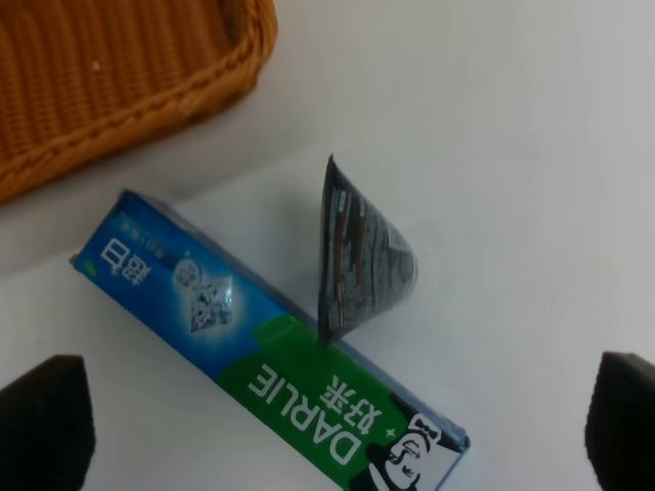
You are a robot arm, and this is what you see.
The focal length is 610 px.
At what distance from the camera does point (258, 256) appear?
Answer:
383 mm
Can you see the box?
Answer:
yes
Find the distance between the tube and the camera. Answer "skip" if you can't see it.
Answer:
274 mm
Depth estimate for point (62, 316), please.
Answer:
410 mm
